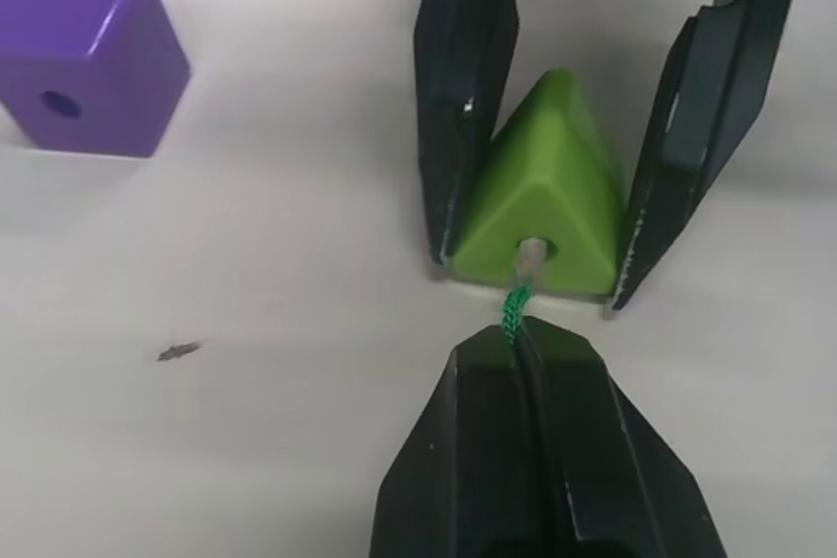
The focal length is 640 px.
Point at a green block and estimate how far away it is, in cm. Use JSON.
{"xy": [546, 184], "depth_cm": 10.2}
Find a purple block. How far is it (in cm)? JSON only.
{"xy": [73, 46], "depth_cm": 11.7}
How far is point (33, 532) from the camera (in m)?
0.097
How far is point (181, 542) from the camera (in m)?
0.096
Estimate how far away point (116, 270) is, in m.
0.123
